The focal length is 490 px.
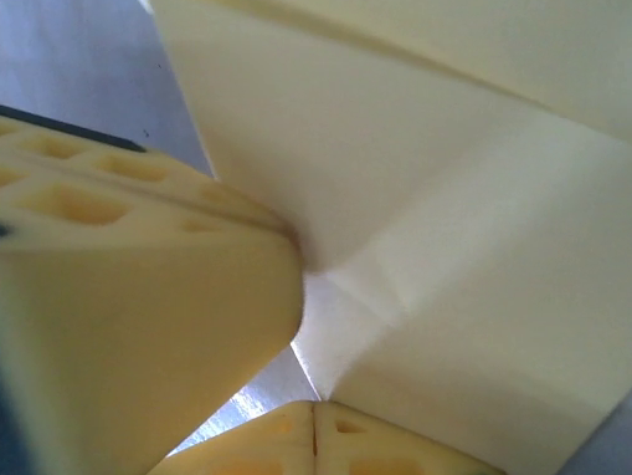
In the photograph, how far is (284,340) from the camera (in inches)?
2.76

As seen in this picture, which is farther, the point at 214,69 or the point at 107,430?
the point at 214,69

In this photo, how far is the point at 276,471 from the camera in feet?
0.226

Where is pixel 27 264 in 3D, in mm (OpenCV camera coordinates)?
(-26, 2, 44)

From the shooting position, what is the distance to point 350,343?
80 mm

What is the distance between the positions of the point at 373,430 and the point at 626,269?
4.5 cm

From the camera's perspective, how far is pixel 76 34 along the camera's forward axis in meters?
0.122

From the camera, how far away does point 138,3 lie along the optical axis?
3.84 inches

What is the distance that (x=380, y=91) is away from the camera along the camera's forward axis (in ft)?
0.202

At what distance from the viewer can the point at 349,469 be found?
0.068m

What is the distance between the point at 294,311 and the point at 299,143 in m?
0.025

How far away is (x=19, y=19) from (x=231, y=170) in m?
0.112

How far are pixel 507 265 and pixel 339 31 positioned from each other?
0.036 m

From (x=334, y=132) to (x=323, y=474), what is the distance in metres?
0.046

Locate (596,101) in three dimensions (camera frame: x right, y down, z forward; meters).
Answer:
(0.026, -0.013, 0.046)

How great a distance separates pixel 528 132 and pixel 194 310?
0.042 metres

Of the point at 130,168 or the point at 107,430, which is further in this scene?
the point at 130,168

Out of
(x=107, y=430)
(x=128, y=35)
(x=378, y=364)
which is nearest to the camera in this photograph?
(x=107, y=430)

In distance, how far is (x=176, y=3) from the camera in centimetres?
8.5

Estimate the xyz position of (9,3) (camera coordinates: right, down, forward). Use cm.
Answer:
(-9.5, -7.3, 14.9)

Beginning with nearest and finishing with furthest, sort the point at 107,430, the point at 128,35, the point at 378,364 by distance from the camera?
the point at 107,430, the point at 378,364, the point at 128,35

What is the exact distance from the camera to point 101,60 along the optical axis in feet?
0.381
